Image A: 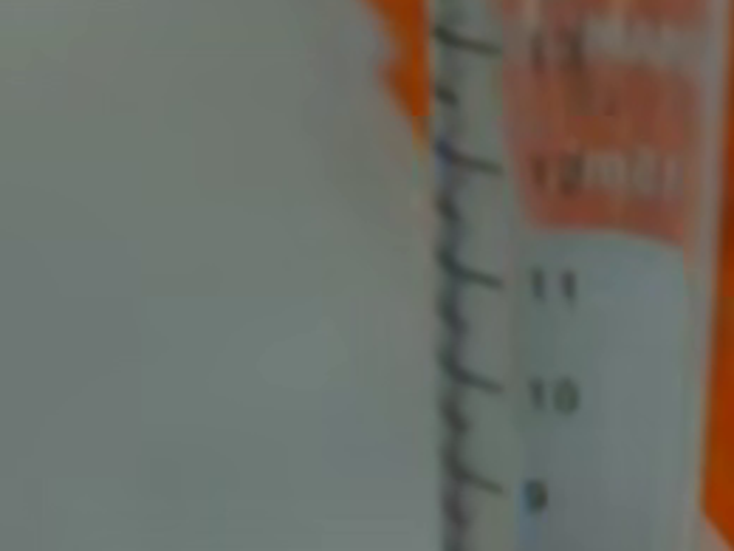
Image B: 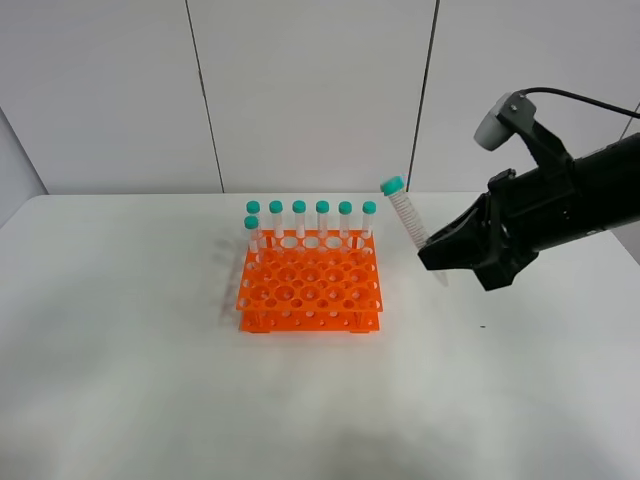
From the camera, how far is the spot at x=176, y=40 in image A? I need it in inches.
17.5 inches
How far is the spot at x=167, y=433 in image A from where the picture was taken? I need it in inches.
15.6 inches
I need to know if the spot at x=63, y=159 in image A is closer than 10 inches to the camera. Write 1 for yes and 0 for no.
0
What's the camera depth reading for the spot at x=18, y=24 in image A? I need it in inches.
17.9 inches
